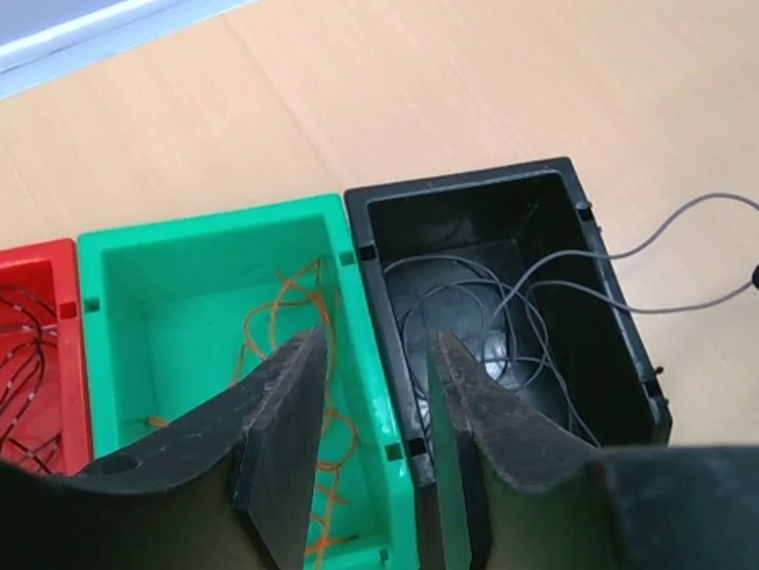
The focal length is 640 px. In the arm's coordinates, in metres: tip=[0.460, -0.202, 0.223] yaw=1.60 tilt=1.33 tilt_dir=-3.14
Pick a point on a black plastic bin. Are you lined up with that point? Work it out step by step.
Black plastic bin: at (501, 218)
Going straight down, the gripper lands at: (349, 466)
Gap right in the image: about 0.081 m
Gap up in the image: about 0.132 m
Image right, in the arm's axes = (cos(yaw), sin(yaw)) = (cos(1.60), sin(1.60)) = (-0.029, 1.000)
Image up, in the arm's axes = (-sin(yaw), cos(yaw)) = (-1.000, -0.029)
Move = gap right * image right + gap up * image up = 0.081 * (-0.029, 1.000) + 0.132 * (-1.000, -0.029) = (-0.134, 0.077) m
Goal = tip + move = (0.460, -0.202) + (-0.134, 0.077) = (0.326, -0.125) m
Length of the move = sqrt((-0.134)^2 + 0.077^2) = 0.155 m
Lined up (within 0.02 m)? 0.155 >= 0.02, so no
